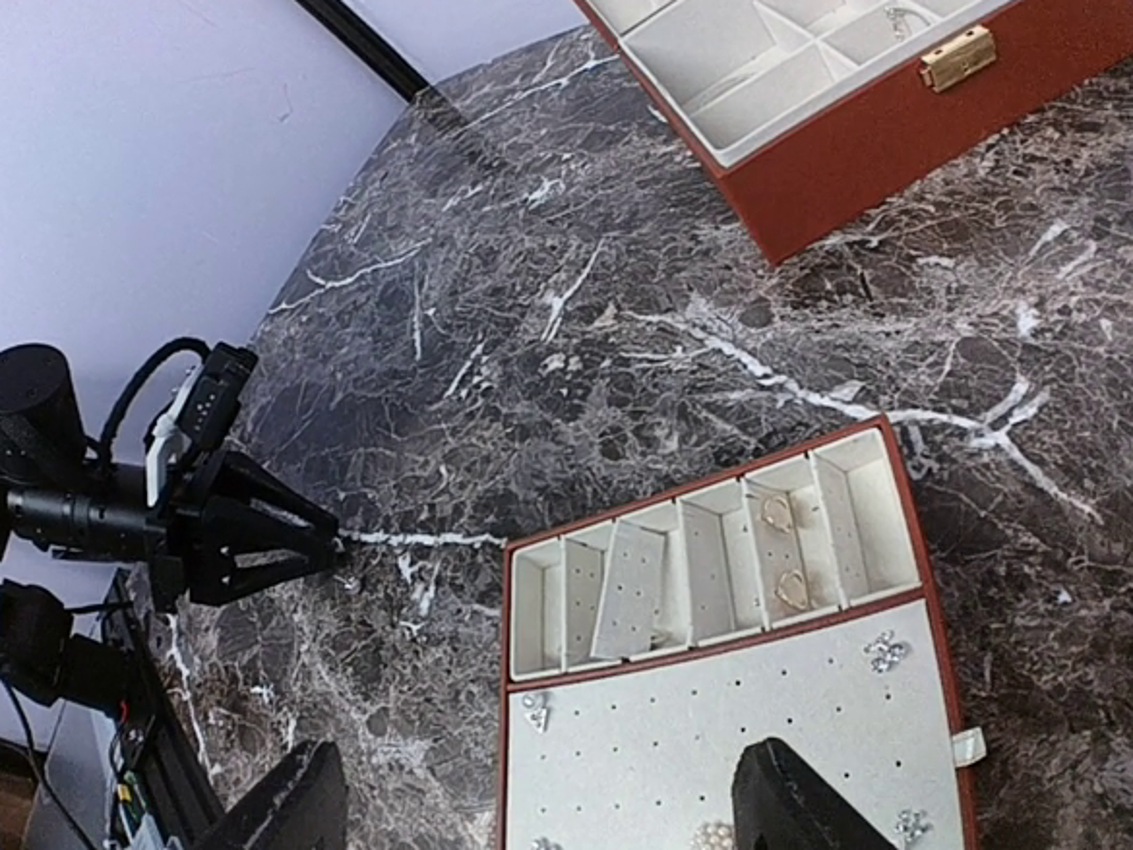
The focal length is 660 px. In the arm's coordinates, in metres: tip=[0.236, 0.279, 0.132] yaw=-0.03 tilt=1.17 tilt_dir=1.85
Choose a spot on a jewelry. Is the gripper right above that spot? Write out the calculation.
Jewelry: at (713, 847)
Going straight down, the gripper lands at: (780, 797)
Gap right in the image ≈ -0.014 m
Gap up in the image ≈ -0.013 m
Image right, in the arm's axes = (cos(yaw), sin(yaw)) = (cos(-0.03), sin(-0.03)) = (1.000, -0.030)
Image up, in the arm's axes = (-sin(yaw), cos(yaw)) = (0.030, 1.000)
Move = gap right · image right + gap up · image up = -0.014 · (1.000, -0.030) + (-0.013) · (0.030, 1.000) = (-0.014, -0.013) m
New position = tip + move = (0.236, 0.279) + (-0.014, -0.013) = (0.222, 0.266) m
Distance to move = √((-0.014)² + (-0.013)²) = 0.019 m
Lined up (within 0.02 m)? 0.019 < 0.02, so yes
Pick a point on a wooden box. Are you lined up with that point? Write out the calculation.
Wooden box: at (862, 43)
Going straight down, the gripper lands at: (780, 797)
Gap right in the image ≈ 0.137 m
Gap up in the image ≈ 0.305 m
Image right, in the arm's axes = (cos(yaw), sin(yaw)) = (cos(-0.03), sin(-0.03)) = (1.000, -0.030)
Image up, in the arm's axes = (-sin(yaw), cos(yaw)) = (0.030, 1.000)
Move = gap right · image right + gap up · image up = 0.137 · (1.000, -0.030) + 0.305 · (0.030, 1.000) = (0.146, 0.301) m
New position = tip + move = (0.236, 0.279) + (0.146, 0.301) = (0.382, 0.580) m
Distance to move = √(0.146² + 0.301²) = 0.335 m
Lined up (within 0.02 m)? 0.335 ≥ 0.02, so no
